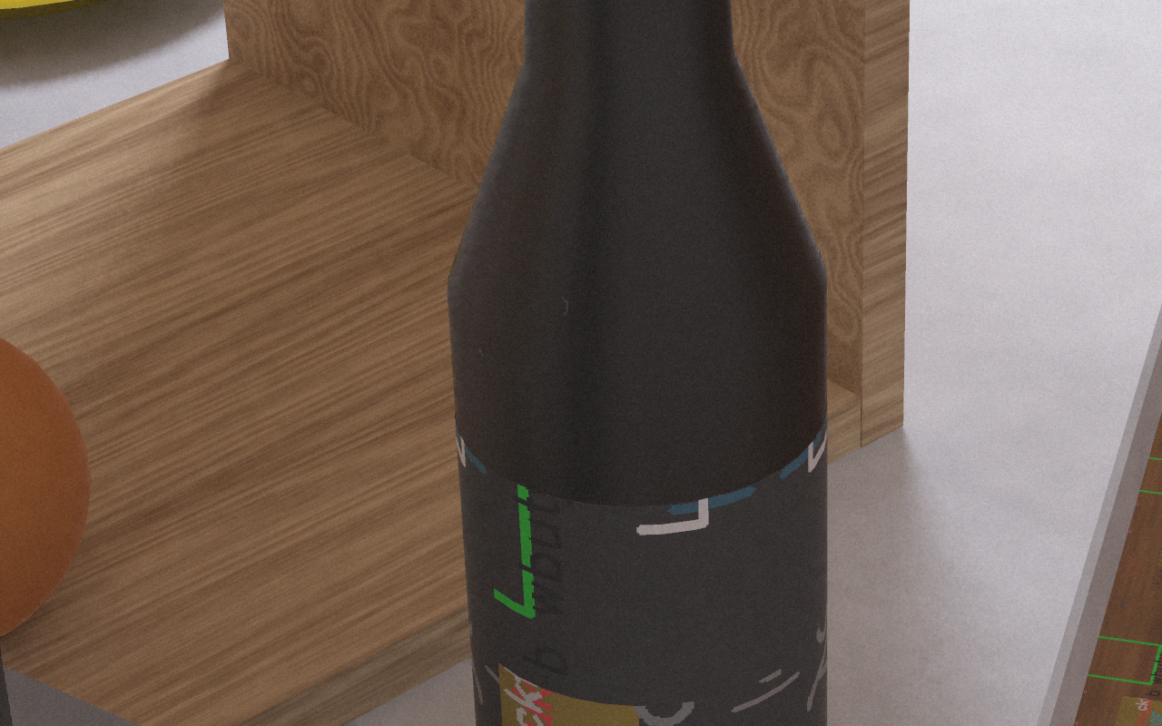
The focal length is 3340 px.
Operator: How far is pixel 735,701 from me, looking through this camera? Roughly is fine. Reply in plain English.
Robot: 21 in.
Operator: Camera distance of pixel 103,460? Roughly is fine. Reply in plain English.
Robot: Approximately 28 in.
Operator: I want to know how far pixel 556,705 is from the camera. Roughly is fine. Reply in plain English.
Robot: That's 21 in.
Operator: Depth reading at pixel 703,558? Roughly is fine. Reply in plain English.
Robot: It's roughly 21 in from the lens.
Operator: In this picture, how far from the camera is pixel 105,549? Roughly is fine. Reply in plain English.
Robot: 27 in or so.
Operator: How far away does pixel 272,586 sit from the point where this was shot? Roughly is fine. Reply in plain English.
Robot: Estimated at 27 in.
